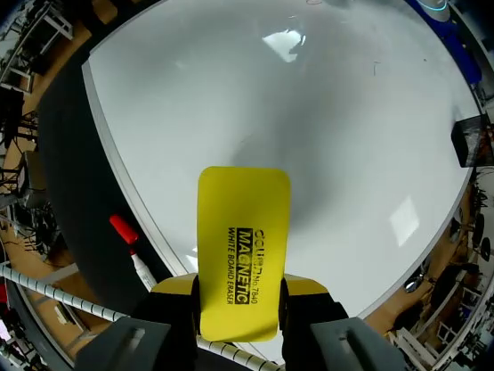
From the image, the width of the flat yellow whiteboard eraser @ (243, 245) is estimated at 4.5 cm.
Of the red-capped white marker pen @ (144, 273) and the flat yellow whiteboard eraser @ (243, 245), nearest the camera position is the flat yellow whiteboard eraser.
